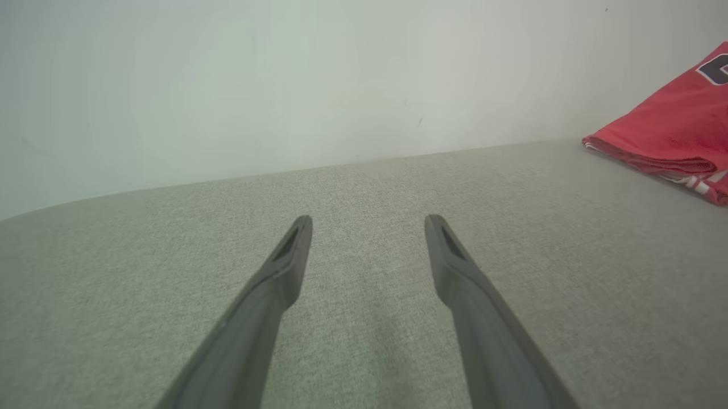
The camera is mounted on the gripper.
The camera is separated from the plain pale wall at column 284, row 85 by 0.414 m.
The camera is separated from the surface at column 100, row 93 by 0.350 m.
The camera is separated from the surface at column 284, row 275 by 0.080 m.
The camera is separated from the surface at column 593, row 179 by 0.295 m.
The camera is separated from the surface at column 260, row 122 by 0.430 m.
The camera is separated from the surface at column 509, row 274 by 0.176 m.
